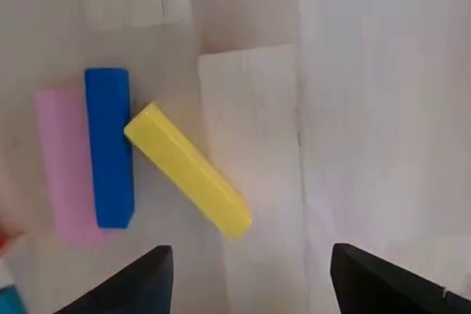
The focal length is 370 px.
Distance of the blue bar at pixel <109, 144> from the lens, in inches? 6.4 in
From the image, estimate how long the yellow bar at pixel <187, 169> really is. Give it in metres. 0.072 m
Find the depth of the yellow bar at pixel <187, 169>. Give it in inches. 6.5 in
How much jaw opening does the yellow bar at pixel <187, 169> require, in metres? 0.017 m
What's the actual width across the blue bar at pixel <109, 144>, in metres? 0.018 m
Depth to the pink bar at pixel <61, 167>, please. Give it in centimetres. 18.1 cm
